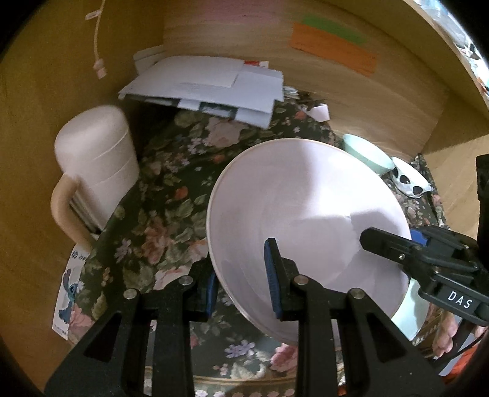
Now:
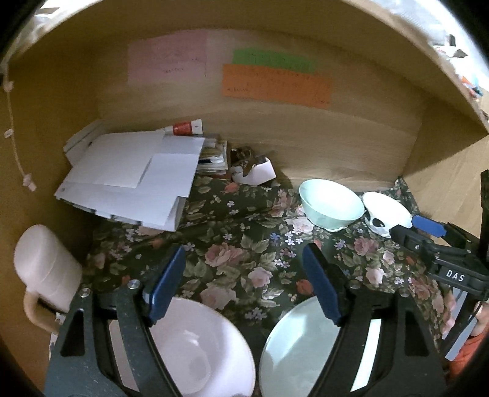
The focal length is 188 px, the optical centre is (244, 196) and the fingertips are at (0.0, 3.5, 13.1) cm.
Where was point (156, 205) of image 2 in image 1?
[257, 101]
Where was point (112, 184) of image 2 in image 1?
[200, 83]
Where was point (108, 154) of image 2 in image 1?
[186, 66]
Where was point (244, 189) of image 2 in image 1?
[308, 120]
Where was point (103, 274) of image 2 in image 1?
[157, 183]
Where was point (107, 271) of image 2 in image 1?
[161, 181]
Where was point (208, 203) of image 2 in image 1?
[280, 124]
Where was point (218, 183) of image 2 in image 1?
[291, 108]
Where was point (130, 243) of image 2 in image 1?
[190, 155]
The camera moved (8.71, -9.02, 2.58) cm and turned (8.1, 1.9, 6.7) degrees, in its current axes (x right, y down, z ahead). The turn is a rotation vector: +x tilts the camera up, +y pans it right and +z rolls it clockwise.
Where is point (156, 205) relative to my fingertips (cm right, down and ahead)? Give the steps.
Match in image 1: (257, 101)
Lens distortion: too large to triangulate
Depth ≈ 17.9 cm
Right of the camera ≈ -9.1 cm
Down from the camera ≈ 0.9 cm
Offset = (right, down, depth) - fingertips = (-9.1, 0.9, 17.9) - (0.0, 3.5, 13.1) = (-9.1, -2.6, 4.8) cm
Would the fingertips close on that exact spot? no
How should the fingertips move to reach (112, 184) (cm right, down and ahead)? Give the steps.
Match in image 1: (200, 83)
Lens distortion: too large to triangulate
Depth ≈ 19.0 cm
Right of the camera ≈ -16.4 cm
Down from the camera ≈ -1.6 cm
Offset = (right, down, depth) - fingertips = (-16.4, -1.6, 19.0) - (0.0, 3.5, 13.1) = (-16.4, -5.1, 5.9) cm
Would the fingertips close on that exact spot? no
